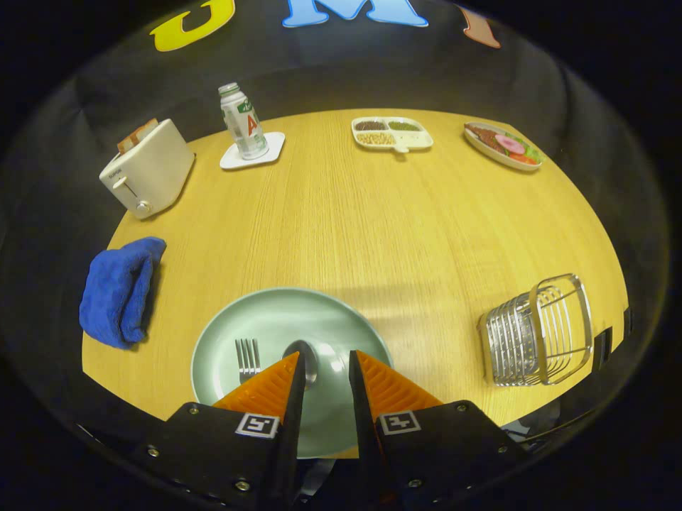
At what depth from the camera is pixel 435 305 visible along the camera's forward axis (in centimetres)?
23.6

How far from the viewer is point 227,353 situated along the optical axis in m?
0.21

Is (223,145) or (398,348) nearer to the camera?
(398,348)

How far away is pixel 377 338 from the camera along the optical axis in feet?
0.63

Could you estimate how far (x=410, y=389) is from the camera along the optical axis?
92 mm

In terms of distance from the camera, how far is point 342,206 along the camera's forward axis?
329 mm

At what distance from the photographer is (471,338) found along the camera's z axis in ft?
0.69

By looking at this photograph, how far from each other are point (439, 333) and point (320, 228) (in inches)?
8.24

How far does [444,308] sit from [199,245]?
1.144ft

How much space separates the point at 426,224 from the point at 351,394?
0.839ft

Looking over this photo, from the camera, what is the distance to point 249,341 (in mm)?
214

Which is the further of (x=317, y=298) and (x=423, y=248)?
(x=423, y=248)

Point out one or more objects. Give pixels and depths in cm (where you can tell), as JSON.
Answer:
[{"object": "wire cutlery holder", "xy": [536, 331]}, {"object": "round wooden table", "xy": [365, 213], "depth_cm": 32.0}, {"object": "pale green plate", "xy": [266, 316], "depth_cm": 22.7}, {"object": "white coaster", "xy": [273, 146], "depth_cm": 43.3}, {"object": "divided snack tray", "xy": [393, 133], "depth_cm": 44.2}, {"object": "bottle", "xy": [243, 121], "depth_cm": 33.1}]

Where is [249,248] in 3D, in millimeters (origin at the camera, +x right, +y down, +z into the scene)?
(-122, -12, 297)

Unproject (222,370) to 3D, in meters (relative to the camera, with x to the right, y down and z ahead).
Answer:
(-0.123, 0.139, 0.194)

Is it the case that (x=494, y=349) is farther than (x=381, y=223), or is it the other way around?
(x=381, y=223)

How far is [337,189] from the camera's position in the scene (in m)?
0.35

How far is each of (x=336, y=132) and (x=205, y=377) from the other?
57.9 centimetres
